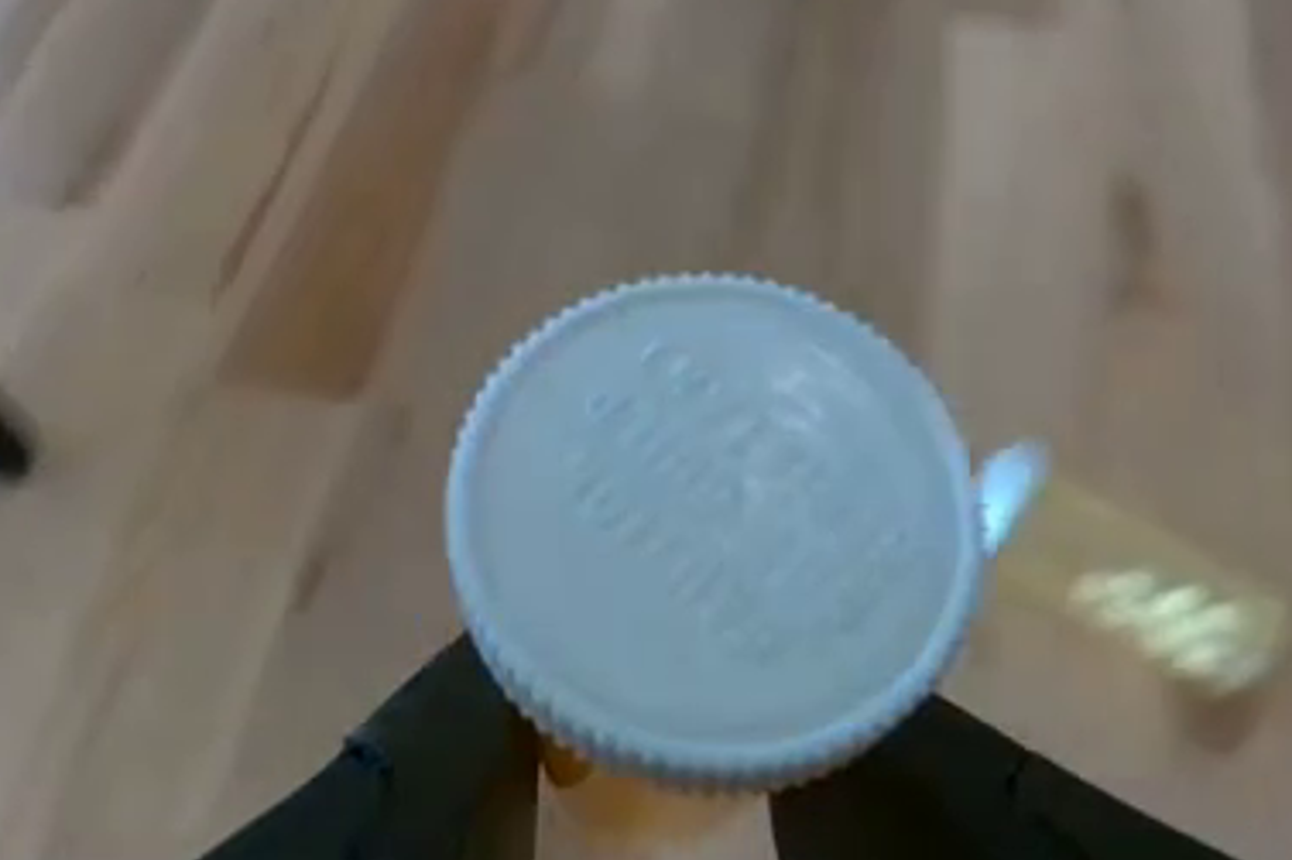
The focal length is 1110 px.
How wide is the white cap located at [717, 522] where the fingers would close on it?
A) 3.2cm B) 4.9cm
A
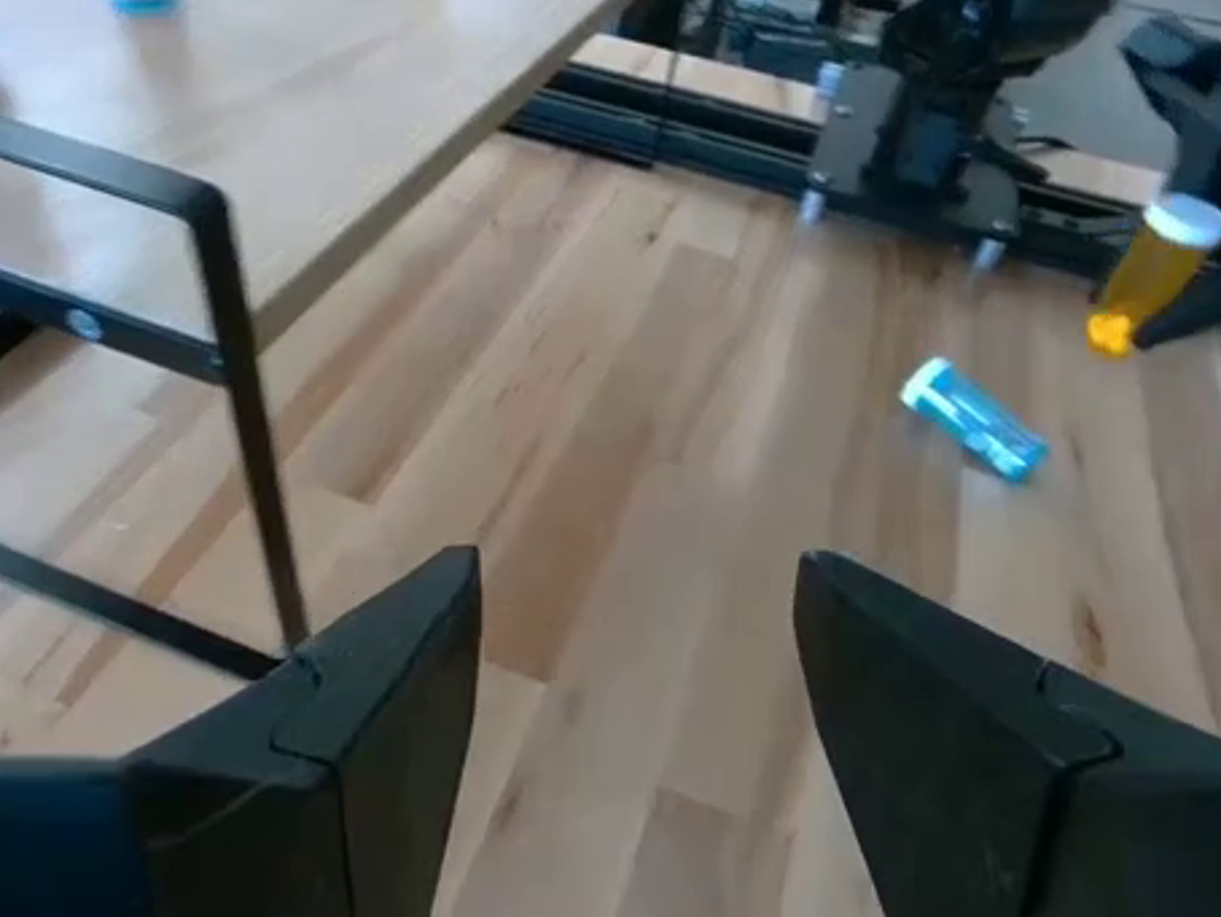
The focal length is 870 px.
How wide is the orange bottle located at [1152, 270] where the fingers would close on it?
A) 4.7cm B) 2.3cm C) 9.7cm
B
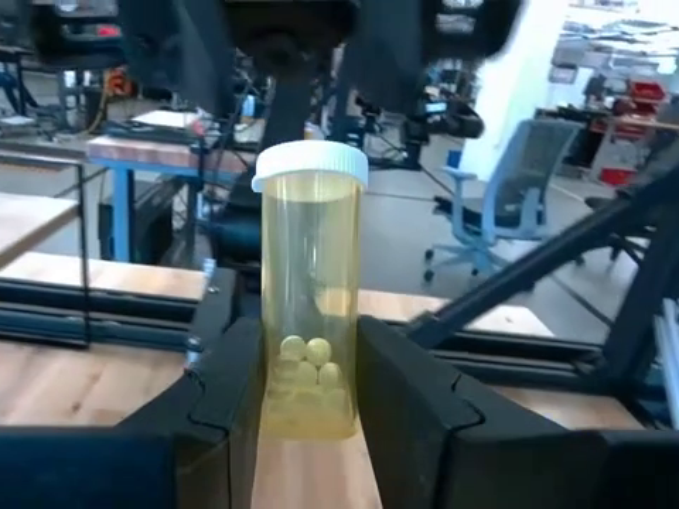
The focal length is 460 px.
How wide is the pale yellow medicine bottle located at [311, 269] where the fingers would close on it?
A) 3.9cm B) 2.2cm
B
